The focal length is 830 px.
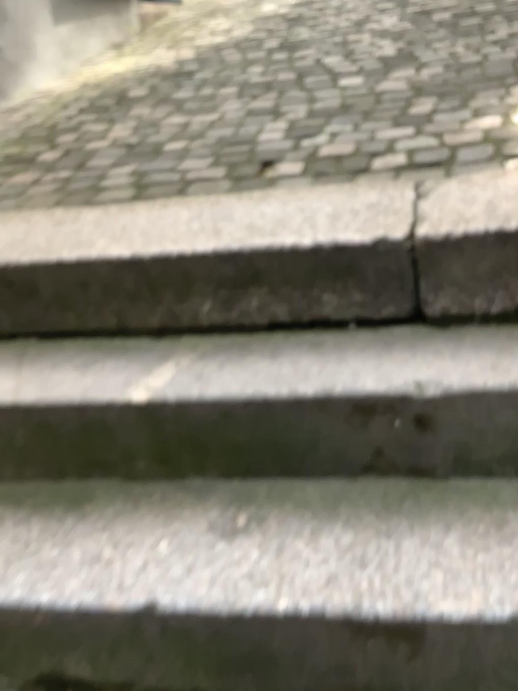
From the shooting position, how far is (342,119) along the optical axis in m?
2.36

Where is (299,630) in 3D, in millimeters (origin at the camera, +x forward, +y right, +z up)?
(1097, 54, -372)

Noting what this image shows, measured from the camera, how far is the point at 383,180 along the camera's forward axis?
1.82 m

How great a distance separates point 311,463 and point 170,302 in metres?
0.45

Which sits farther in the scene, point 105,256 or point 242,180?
point 242,180

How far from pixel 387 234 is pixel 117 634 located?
2.59ft

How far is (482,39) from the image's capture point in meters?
3.10

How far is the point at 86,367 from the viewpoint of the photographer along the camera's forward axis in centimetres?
155

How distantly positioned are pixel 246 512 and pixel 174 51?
10.3ft

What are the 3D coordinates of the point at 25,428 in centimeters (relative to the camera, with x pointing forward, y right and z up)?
(146, -41, -14)

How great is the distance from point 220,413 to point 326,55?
2390 millimetres

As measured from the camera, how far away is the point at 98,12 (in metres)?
4.22

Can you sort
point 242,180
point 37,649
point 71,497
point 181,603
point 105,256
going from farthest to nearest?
1. point 242,180
2. point 105,256
3. point 71,497
4. point 37,649
5. point 181,603

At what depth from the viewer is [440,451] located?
1.28 m

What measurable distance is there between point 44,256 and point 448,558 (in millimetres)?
994

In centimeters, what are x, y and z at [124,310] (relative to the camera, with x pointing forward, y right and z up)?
(162, -26, 7)

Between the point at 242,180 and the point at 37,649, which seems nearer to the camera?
the point at 37,649

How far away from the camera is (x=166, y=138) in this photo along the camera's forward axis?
2462 millimetres

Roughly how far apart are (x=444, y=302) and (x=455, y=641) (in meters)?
0.60

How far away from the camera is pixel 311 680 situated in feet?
3.73

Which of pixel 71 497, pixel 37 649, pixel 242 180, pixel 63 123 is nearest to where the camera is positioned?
pixel 37 649

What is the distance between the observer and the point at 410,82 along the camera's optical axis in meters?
2.68

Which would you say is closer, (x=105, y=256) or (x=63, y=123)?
(x=105, y=256)
